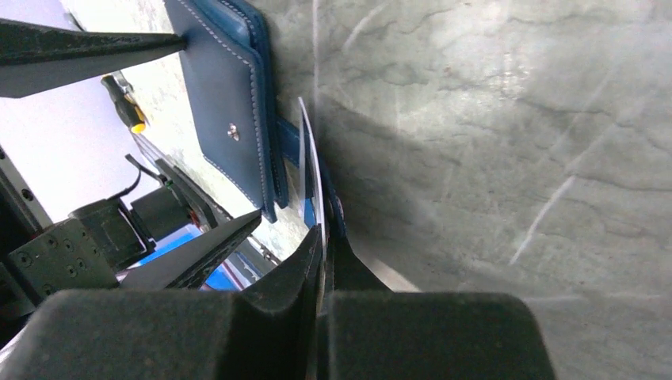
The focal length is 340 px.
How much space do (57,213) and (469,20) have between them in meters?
0.795

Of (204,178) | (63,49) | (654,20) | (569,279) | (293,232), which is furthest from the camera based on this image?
(204,178)

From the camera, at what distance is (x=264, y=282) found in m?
0.084

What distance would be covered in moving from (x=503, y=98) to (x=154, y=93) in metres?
0.339

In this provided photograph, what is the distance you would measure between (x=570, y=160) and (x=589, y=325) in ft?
0.139

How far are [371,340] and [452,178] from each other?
6.5 cm

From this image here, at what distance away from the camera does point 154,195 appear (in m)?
0.446

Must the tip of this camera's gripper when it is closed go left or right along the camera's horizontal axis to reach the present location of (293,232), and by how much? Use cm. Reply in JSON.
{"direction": "left", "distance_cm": 2.4}

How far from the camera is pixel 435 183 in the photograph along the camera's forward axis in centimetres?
9.3

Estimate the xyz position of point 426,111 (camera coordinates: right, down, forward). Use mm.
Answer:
(20, -19, 83)

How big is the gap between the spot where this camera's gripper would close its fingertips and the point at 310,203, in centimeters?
1.7

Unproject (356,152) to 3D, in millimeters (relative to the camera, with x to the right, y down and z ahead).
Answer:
(5, -12, 115)

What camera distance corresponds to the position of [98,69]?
0.145 metres

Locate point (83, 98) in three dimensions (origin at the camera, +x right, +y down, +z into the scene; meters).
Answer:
(-0.455, -0.158, 0.598)

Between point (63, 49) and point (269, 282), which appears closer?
point (269, 282)

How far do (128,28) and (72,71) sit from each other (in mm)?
168

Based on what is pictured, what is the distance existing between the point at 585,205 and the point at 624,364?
4.2 cm

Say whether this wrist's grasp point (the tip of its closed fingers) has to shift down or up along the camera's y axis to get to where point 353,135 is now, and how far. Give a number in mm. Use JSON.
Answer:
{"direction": "up", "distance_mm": 36}

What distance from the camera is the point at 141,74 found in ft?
1.076

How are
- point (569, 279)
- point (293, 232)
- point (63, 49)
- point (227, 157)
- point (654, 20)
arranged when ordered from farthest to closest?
point (293, 232) > point (227, 157) > point (63, 49) > point (569, 279) > point (654, 20)

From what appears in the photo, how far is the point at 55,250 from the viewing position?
144 mm

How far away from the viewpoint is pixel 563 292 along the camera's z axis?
79 millimetres

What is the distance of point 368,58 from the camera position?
3.50 inches

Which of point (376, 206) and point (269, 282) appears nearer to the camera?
point (269, 282)

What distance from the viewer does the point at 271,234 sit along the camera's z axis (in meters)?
0.256

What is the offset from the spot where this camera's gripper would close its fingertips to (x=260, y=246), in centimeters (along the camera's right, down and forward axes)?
(-6.7, 3.3, 15.7)
